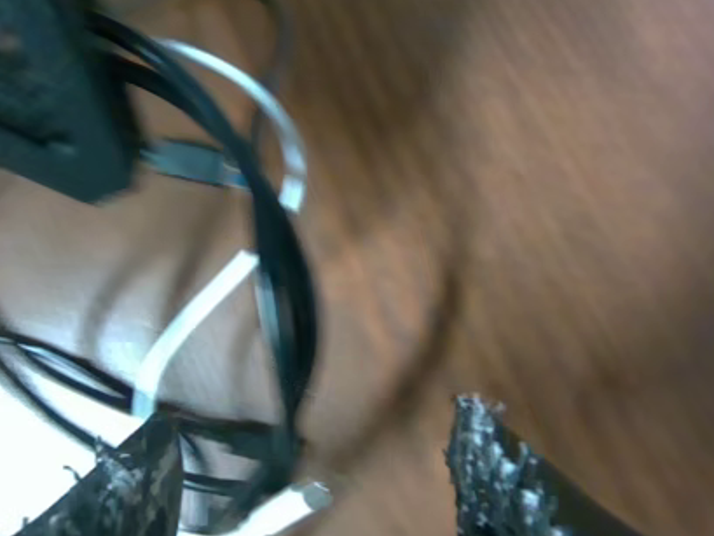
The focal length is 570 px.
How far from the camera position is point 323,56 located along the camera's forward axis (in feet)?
0.756

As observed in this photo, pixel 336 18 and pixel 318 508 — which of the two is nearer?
pixel 318 508

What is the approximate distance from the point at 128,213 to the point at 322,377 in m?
0.099

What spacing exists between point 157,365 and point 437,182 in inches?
5.02

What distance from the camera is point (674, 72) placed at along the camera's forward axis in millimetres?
234

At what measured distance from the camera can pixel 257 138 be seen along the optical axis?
22.4cm

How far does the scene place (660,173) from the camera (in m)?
0.226

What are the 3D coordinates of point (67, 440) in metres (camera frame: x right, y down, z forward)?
(-0.108, 0.064, 0.201)

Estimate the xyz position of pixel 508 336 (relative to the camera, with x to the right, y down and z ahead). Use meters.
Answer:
(0.055, 0.025, 0.213)

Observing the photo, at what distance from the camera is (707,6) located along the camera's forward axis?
0.239 metres

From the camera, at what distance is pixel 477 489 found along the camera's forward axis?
7.8cm

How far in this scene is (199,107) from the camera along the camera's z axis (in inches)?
4.40

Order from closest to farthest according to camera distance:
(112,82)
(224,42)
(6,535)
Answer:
(112,82) < (6,535) < (224,42)

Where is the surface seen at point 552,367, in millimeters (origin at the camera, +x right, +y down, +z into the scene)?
(70, 36, 212)

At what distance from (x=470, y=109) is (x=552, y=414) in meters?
0.119

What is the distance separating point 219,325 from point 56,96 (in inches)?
4.95

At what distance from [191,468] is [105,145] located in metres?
0.137

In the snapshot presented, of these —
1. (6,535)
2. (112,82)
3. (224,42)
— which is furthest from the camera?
(224,42)

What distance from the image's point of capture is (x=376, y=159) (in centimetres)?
22.3

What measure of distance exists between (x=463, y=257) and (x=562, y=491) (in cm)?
15.5

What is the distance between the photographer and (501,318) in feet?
0.704

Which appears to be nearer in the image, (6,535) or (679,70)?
(6,535)
